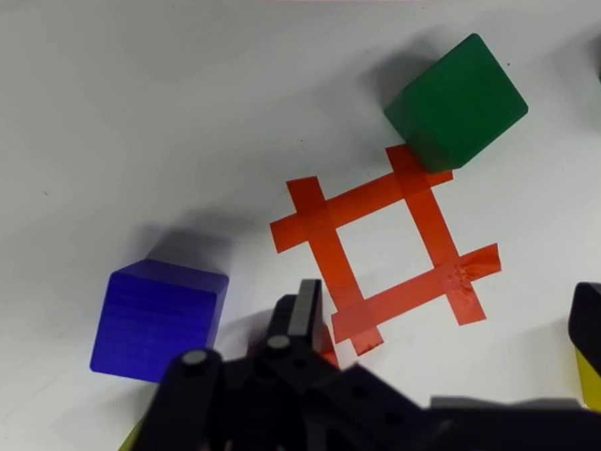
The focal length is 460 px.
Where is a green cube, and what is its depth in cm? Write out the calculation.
Pixel: (462, 100)
Edges: (426, 70), (487, 146)
Size in the image = sqrt((487 - 426)^2 + (146 - 70)^2) = 97 px
Physical size: about 4.9 cm
Distance from the camera = focal length * physical size / size in the image = 460 * 4.9 / 97 = 23.2 cm
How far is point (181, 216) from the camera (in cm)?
26.5
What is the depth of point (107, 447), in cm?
26.9
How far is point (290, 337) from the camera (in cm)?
12.0
